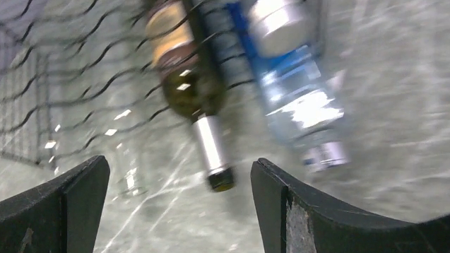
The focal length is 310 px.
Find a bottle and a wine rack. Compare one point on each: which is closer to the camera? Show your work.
Bottle: pixel (193, 83), depth: about 31.8 cm
Wine rack: pixel (20, 34), depth: about 54.4 cm
Compare the depths: 31.8 < 54.4
Closer to the camera: bottle
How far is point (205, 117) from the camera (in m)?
0.312
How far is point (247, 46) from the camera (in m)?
0.316
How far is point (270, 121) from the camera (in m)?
0.283
